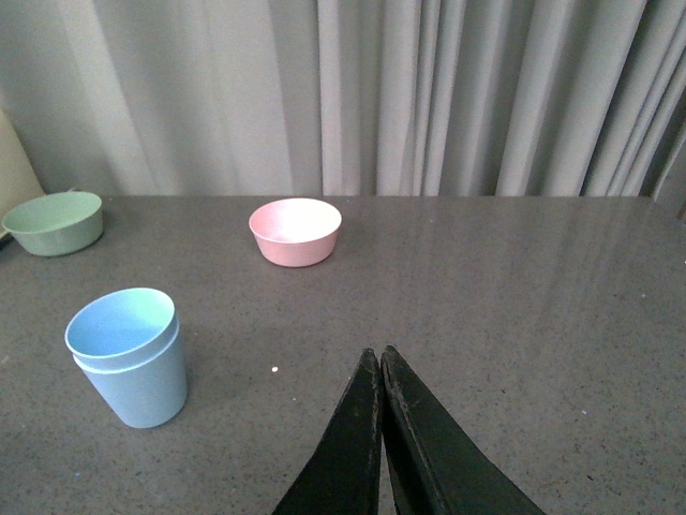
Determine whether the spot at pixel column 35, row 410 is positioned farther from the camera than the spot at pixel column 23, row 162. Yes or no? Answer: no
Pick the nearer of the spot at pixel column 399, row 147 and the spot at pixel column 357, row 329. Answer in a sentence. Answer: The spot at pixel column 357, row 329 is closer.
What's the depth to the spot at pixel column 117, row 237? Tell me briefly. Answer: 62.2cm.
